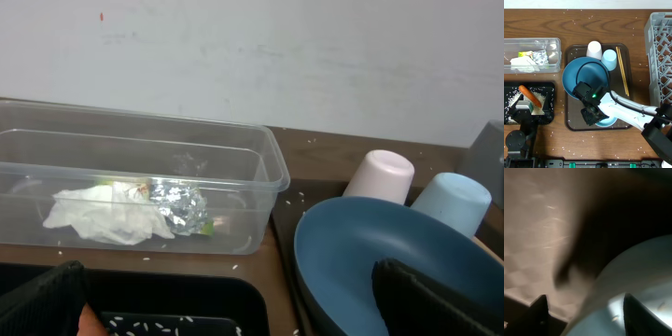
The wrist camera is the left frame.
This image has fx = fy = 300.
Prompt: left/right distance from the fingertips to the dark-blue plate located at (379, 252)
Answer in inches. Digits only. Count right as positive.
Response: 6.5

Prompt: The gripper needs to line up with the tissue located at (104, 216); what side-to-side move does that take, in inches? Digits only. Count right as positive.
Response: -4.5

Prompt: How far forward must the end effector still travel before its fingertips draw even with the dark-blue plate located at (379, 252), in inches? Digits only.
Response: 7.5

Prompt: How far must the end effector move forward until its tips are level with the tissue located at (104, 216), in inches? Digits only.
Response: 6.1

